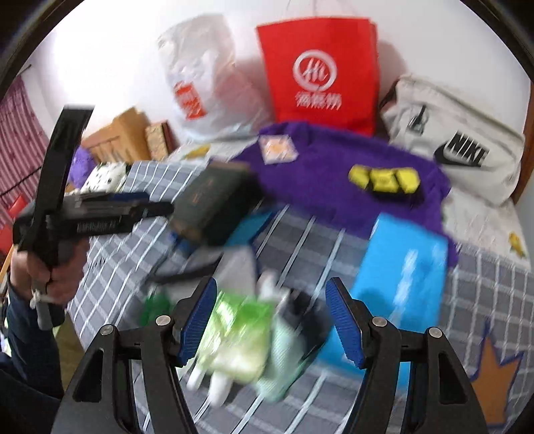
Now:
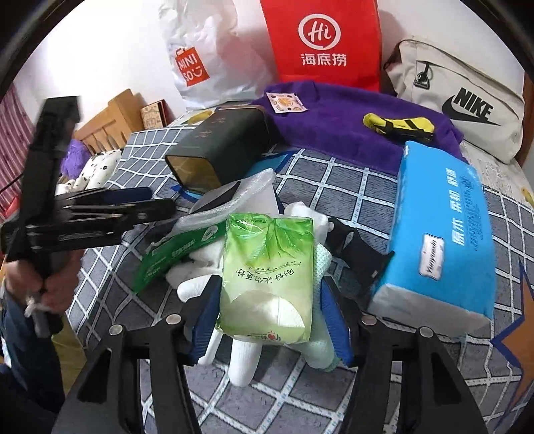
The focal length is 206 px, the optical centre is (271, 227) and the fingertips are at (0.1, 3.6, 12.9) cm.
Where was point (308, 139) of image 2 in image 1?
[292, 195]
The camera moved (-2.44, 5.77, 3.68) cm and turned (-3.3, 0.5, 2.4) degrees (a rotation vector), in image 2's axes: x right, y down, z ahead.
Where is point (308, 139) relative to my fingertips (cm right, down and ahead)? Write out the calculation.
In image 1: (292, 195)
Lens distortion: too large to triangulate
Depth by eye ≈ 24.0 cm
Right of the camera ≈ 4.6 cm
Down from the camera ≈ -11.1 cm
Offset = (right, down, depth) − fingertips = (4.6, -11.1, 24.0) − (0.1, 3.6, 12.9) = (4.5, -14.7, 11.1) cm
Is that point where the fingertips would close? no
